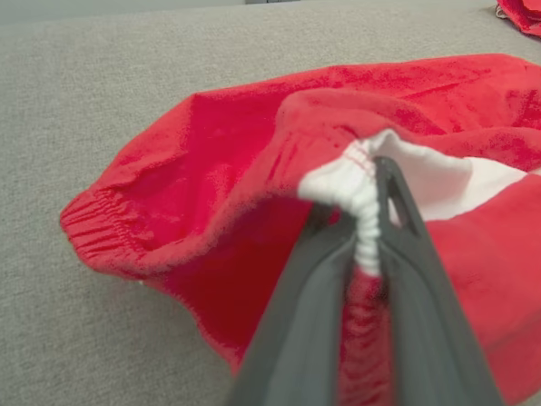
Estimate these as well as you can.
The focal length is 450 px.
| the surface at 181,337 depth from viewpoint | 21.3 cm. |
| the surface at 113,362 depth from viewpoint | 20.7 cm. |
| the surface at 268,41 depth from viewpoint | 38.5 cm. |
